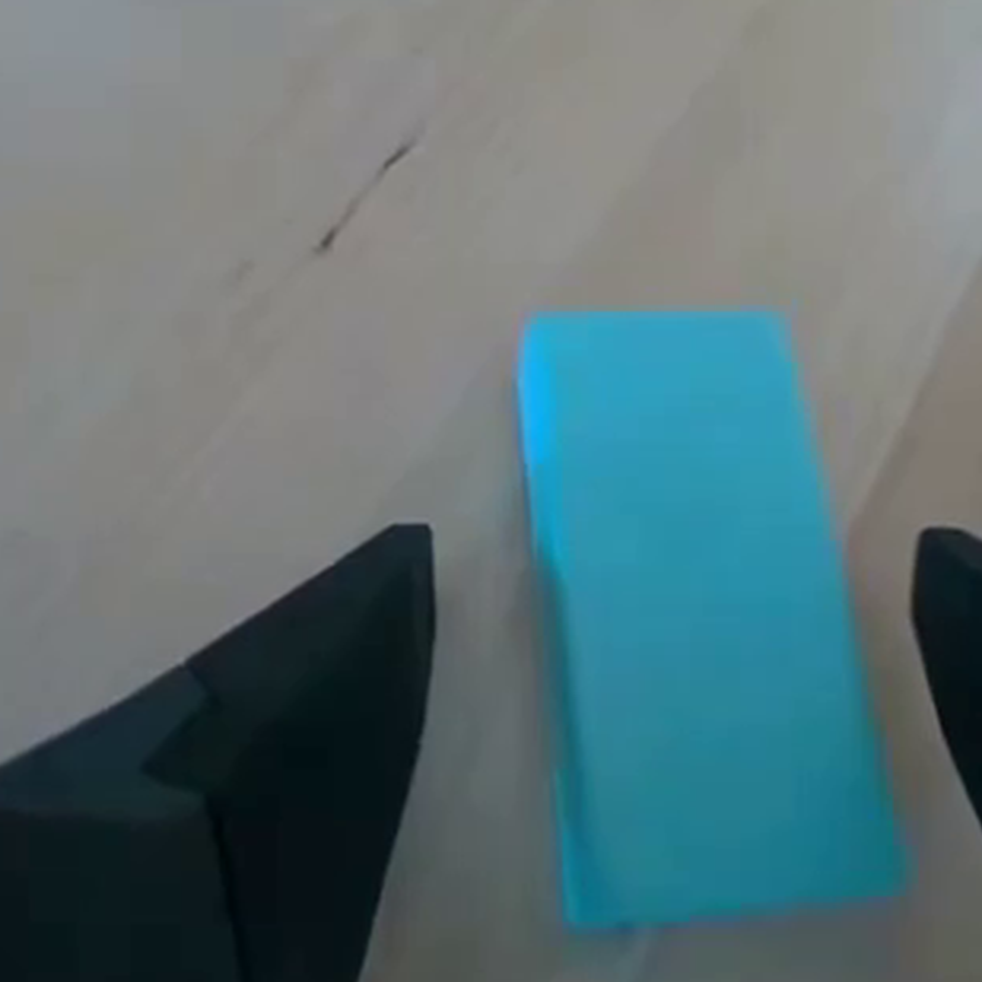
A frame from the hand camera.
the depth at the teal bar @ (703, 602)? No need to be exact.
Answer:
Close to 10 centimetres.
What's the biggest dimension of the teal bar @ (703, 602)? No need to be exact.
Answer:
Roughly 6 centimetres.
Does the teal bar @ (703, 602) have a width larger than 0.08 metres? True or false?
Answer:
False.
